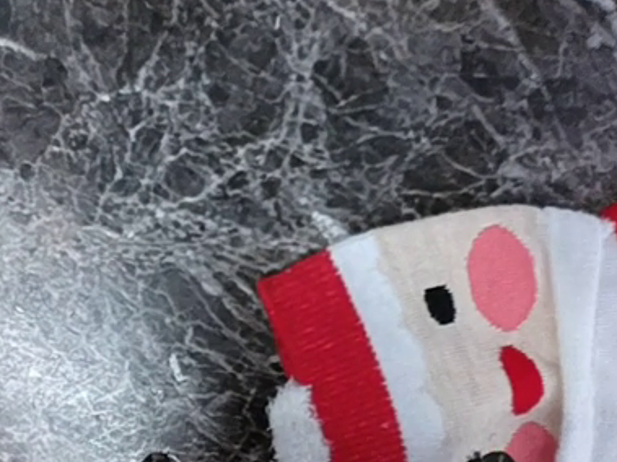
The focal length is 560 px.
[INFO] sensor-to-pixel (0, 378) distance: 103 mm.
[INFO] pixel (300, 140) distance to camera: 106 mm.
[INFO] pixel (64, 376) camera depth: 104 mm.
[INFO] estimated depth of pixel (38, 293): 103 mm.
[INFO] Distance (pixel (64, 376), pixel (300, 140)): 67 mm.
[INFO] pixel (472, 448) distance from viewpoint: 99 mm.
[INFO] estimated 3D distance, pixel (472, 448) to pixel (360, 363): 29 mm.
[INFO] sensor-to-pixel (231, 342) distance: 106 mm.
